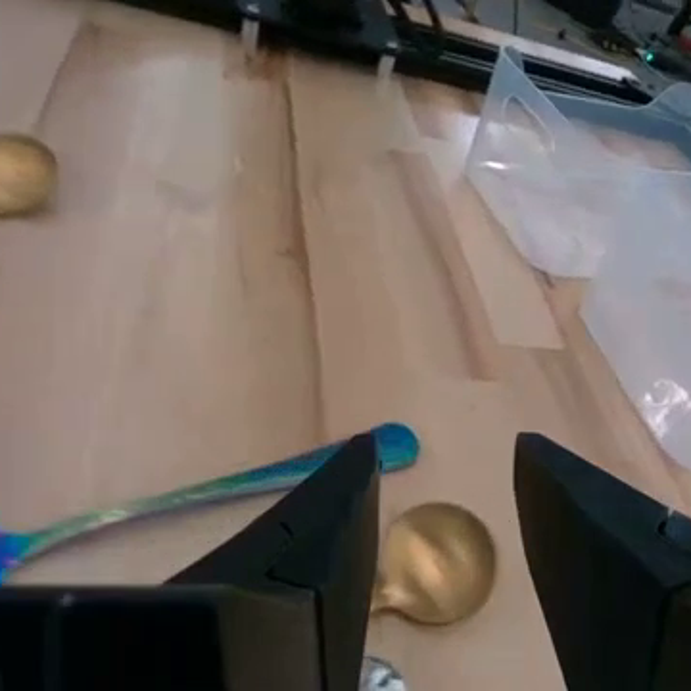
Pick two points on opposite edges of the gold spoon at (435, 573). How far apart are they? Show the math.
Actual size ≈ 3.8 cm
Opposite edges: (426, 622), (450, 505)
Size in the image = sqrt((450 - 426)^2 + (622 - 505)^2) = 119 px
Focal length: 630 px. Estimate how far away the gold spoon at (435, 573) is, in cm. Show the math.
Distance = focal length * actual size / size in the image = 630 * 3.8 / 119 = 20.1 cm
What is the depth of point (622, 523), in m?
0.073
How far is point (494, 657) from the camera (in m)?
0.206
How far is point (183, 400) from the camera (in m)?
0.235
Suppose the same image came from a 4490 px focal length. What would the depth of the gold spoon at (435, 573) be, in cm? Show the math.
Distance = focal length * actual size / size in the image = 4490 * 3.8 / 119 = 143.4 cm
